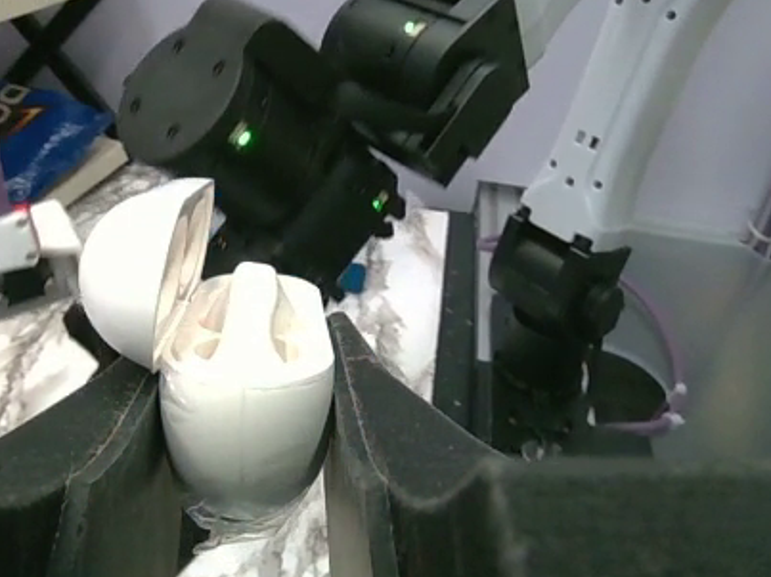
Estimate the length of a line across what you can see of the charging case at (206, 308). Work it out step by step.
Actual size ≈ 4.6 cm
Edge pixels: (141, 195), (307, 485)
Apparent size = √((307 - 141)² + (485 - 195)²) = 334 px
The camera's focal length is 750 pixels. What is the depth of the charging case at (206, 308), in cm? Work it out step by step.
Distance = focal length · actual size / apparent size = 750 · 4.6 / 334 = 10.3 cm
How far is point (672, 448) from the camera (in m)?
0.545
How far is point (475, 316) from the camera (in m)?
0.670
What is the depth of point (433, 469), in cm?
7.4
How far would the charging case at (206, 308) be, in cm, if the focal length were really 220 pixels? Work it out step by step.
Distance = focal length · actual size / apparent size = 220 · 4.6 / 334 = 3.0 cm
